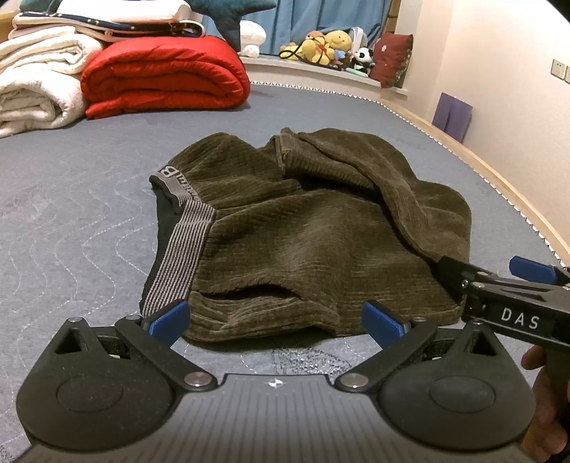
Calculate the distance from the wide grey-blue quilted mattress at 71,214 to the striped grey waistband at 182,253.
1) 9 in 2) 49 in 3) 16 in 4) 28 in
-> 1
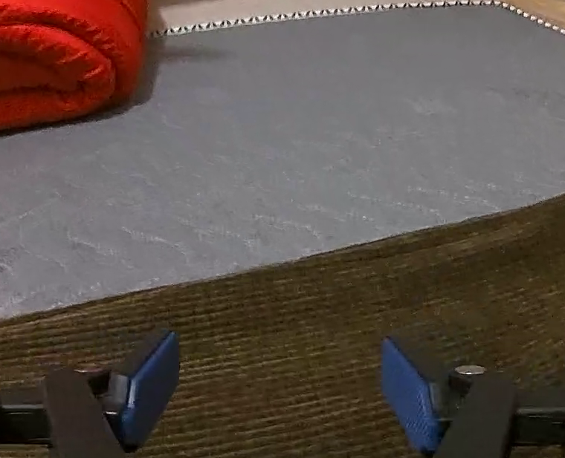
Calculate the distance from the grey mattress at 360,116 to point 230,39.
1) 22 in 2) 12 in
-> 1
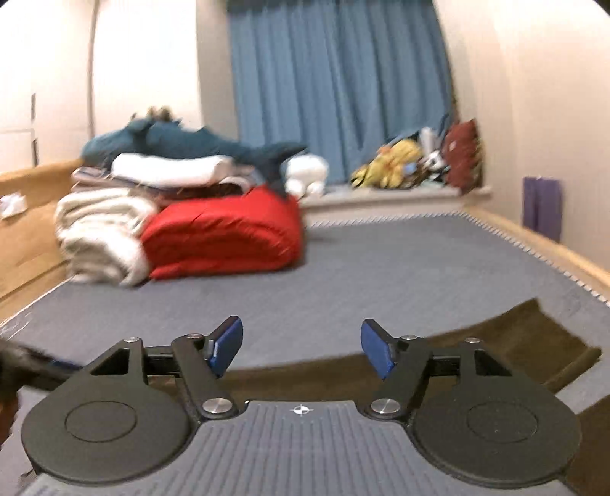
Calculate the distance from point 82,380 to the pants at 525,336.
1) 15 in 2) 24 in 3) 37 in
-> 2
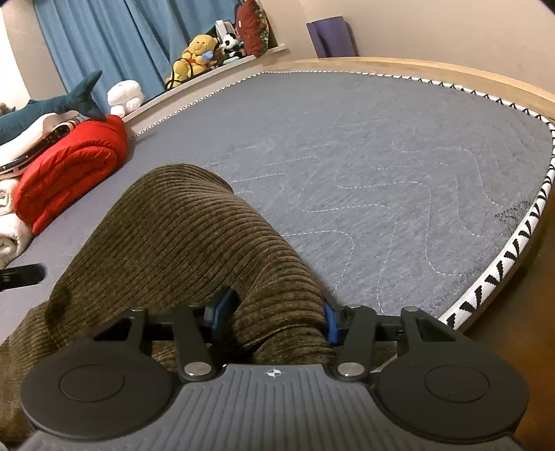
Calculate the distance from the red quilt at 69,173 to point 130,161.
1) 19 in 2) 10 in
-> 2
